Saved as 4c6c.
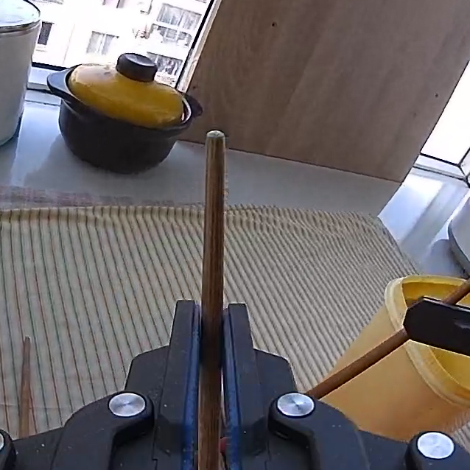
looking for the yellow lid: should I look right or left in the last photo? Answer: left
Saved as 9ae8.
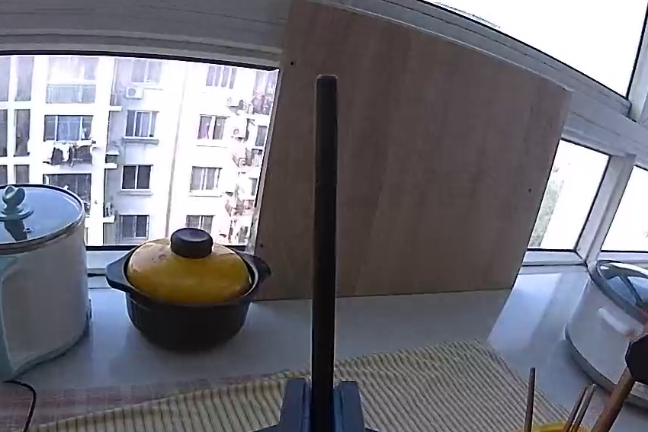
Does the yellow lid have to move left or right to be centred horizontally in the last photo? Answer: right
